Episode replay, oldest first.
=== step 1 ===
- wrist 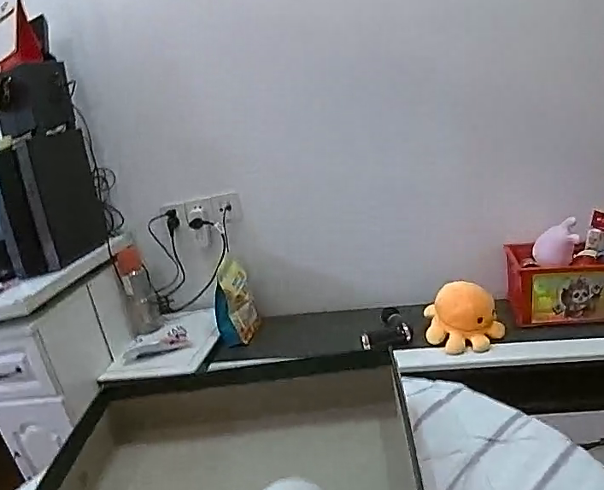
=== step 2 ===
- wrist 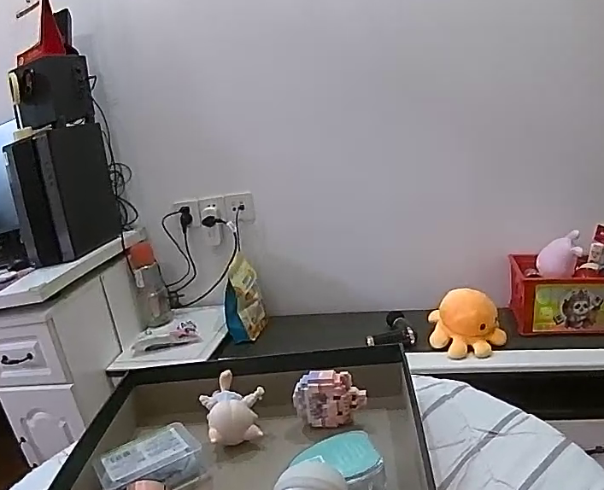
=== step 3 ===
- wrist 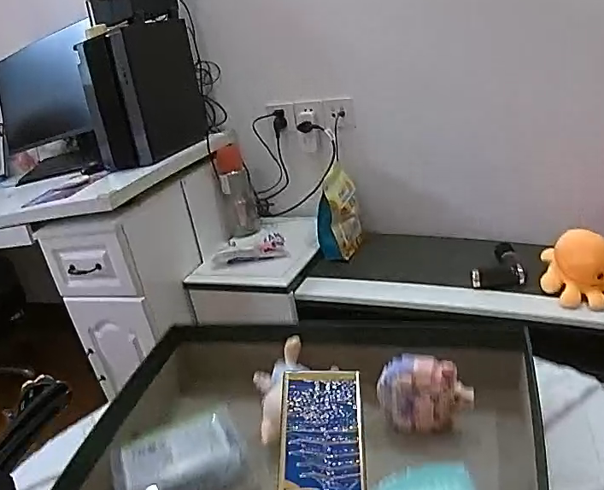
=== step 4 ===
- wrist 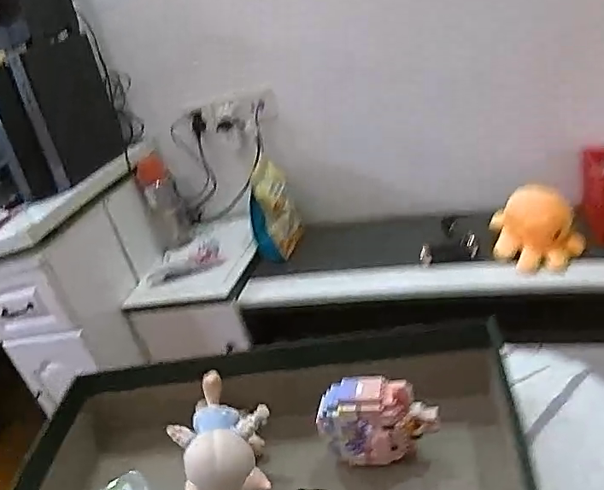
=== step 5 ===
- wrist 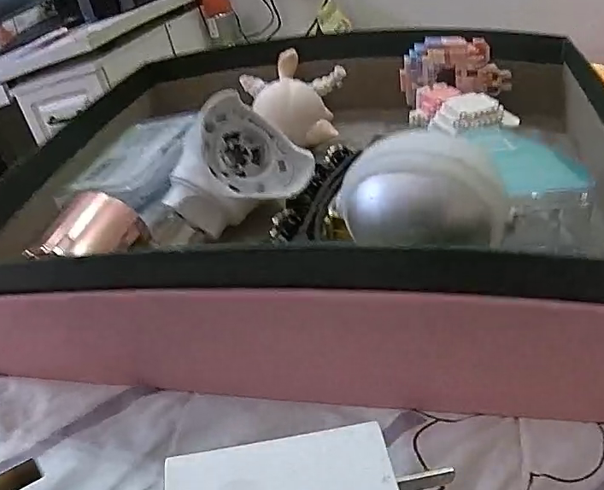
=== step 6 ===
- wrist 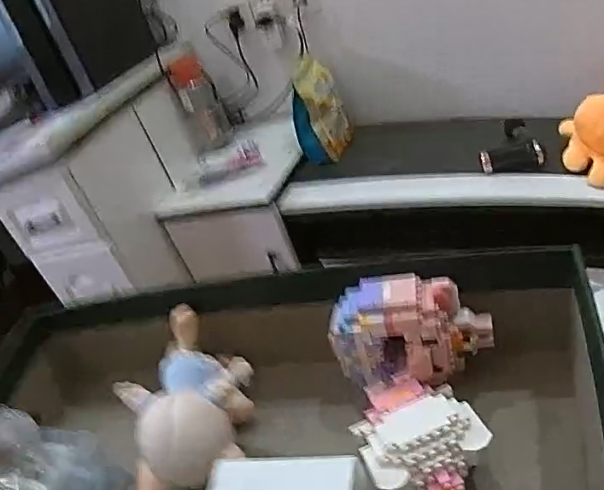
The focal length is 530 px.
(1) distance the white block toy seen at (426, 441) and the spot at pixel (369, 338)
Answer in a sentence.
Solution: The real-world distance between the white block toy seen at (426, 441) and the spot at pixel (369, 338) is approximately 0.05 metres.
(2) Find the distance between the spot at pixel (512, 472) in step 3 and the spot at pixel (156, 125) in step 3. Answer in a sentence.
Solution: The vector from the spot at pixel (512, 472) in step 3 to the spot at pixel (156, 125) in step 3 has a length of 1.21 metres.
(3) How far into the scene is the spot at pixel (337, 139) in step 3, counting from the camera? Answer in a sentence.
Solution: The spot at pixel (337, 139) in step 3 is at a depth of 1.44 metres.
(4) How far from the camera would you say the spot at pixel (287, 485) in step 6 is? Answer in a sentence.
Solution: The spot at pixel (287, 485) in step 6 sits 0.15 metres from the camera.
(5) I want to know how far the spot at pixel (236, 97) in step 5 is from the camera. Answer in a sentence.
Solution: The z-distance from the camera to the spot at pixel (236, 97) in step 5 is 0.22 metres.
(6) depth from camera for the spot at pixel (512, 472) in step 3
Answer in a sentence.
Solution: From the lens, the spot at pixel (512, 472) in step 3 is about 0.29 metres away.
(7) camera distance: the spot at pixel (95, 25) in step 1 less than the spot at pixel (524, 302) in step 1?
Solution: Nope
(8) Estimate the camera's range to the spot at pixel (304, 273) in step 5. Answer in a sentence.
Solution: In camera coordinates, the spot at pixel (304, 273) in step 5 has a depth of 0.13 metres.
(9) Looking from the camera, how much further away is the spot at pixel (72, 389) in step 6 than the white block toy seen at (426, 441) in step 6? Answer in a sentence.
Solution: The depth of the spot at pixel (72, 389) in step 6 exceeds that of the white block toy seen at (426, 441) in step 6 by 0.12 metres.
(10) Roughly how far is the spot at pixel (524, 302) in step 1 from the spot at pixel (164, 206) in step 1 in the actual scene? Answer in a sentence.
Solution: The Euclidean distance from the spot at pixel (524, 302) in step 1 to the spot at pixel (164, 206) in step 1 measures 1.05 metres.
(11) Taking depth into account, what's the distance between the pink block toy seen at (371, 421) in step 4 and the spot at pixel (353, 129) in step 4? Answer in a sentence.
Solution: The distance separating the pink block toy seen at (371, 421) in step 4 and the spot at pixel (353, 129) in step 4 is roughly 1.12 metres.
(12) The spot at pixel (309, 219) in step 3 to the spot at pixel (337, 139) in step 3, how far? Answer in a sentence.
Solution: The 3D distance between the spot at pixel (309, 219) in step 3 and the spot at pixel (337, 139) in step 3 comes to 0.25 metres.
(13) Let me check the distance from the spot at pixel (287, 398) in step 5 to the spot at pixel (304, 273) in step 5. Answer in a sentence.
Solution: As the crow flies, the spot at pixel (287, 398) in step 5 to the spot at pixel (304, 273) in step 5 is 0.05 metres.
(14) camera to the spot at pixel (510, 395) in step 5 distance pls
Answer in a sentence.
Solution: Measured from the camera, the spot at pixel (510, 395) in step 5 is 0.14 metres away.
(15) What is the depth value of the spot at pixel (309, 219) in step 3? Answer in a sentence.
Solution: The spot at pixel (309, 219) in step 3 appears at a camera distance of 1.52 metres.
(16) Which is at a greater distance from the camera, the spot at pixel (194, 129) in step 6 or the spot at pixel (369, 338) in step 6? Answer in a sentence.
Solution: From the camera's viewpoint, the farther of the spot at pixel (194, 129) in step 6 and the spot at pixel (369, 338) in step 6 is the spot at pixel (194, 129) in step 6.
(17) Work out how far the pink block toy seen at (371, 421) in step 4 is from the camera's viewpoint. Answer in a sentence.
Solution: The pink block toy seen at (371, 421) in step 4 is at a depth of 0.26 metres.
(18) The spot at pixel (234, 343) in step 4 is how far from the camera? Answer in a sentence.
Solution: The distance from the camera to the spot at pixel (234, 343) in step 4 is 1.20 metres.
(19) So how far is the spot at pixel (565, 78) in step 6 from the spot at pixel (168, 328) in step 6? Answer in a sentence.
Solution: The spot at pixel (565, 78) in step 6 and the spot at pixel (168, 328) in step 6 are 1.11 metres apart.
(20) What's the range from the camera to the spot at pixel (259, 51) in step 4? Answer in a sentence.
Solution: Seen from the camera, the spot at pixel (259, 51) in step 4 lies at a depth of 1.26 metres.
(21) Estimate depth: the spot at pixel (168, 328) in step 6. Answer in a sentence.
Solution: The distance between the camera and the spot at pixel (168, 328) in step 6 comes out to 0.25 metres.
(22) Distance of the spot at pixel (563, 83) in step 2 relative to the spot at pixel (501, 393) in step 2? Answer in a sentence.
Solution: The Euclidean distance from the spot at pixel (501, 393) in step 2 to the spot at pixel (563, 83) in step 2 measures 0.87 metres.
